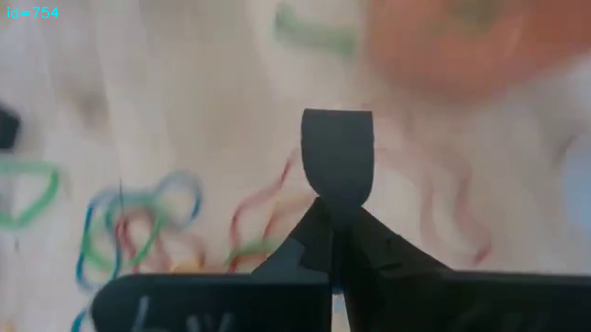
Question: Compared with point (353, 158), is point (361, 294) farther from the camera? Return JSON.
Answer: {"result": false}

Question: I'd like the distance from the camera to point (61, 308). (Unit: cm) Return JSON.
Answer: {"result_cm": 22.9}

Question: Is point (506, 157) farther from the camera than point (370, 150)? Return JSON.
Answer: {"result": true}

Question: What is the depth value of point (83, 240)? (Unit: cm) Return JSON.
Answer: {"result_cm": 23.9}

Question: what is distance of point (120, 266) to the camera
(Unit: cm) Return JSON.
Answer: {"result_cm": 23.3}

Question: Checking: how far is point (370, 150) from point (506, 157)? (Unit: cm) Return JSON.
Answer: {"result_cm": 20.7}

